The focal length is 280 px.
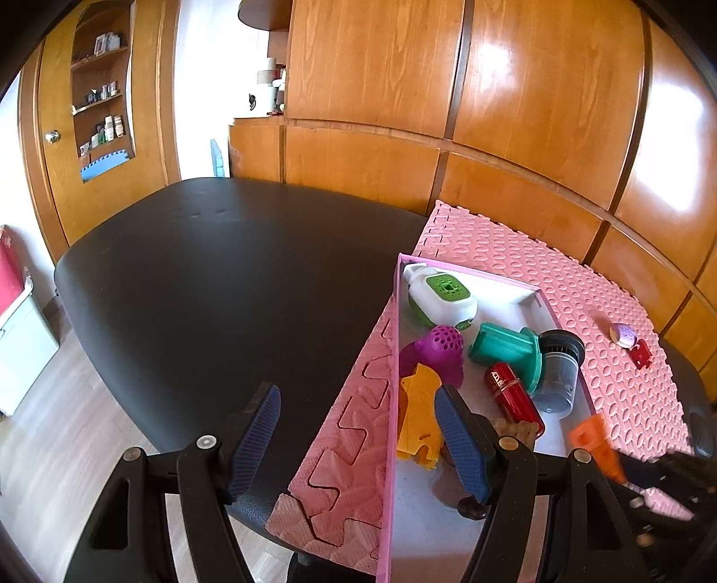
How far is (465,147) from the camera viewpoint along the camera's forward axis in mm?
441

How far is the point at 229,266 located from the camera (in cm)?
34.2

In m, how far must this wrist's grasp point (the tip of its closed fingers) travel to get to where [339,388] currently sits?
0.09

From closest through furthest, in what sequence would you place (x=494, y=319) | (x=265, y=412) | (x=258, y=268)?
(x=265, y=412)
(x=494, y=319)
(x=258, y=268)

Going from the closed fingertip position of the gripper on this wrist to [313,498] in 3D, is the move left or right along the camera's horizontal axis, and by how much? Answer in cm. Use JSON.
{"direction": "left", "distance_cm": 2.7}

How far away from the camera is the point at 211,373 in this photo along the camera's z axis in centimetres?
21.8

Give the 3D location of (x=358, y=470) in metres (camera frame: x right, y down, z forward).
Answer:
(0.001, 0.101, 0.157)

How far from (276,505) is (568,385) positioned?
0.23m

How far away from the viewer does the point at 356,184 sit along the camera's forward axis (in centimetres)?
58.1

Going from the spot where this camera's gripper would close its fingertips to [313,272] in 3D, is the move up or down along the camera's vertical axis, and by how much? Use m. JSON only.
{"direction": "up", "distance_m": 0.085}

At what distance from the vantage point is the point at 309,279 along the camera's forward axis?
0.33 m

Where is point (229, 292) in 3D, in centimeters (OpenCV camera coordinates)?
(-15.1, -2.4, 30.1)

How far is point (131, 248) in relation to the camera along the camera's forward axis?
1.239 feet

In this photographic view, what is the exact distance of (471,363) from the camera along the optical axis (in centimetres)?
22.7

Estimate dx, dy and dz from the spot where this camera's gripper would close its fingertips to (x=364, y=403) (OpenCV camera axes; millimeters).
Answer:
(6, 32, 64)

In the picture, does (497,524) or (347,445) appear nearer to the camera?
(497,524)

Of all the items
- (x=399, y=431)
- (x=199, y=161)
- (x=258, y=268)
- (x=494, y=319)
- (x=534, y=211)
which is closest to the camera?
(x=399, y=431)

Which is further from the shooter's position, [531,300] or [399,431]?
[531,300]

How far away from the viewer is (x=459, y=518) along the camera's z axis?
0.437 feet

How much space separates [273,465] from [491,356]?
19.0 cm

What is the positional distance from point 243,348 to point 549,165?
1.941 ft

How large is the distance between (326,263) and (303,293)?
0.07 meters

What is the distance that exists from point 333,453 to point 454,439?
0.335 ft

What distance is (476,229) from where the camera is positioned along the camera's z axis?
44.7 cm

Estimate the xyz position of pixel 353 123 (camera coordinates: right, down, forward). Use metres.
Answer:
(-0.007, -0.408, 0.492)

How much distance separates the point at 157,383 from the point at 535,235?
67.2 centimetres
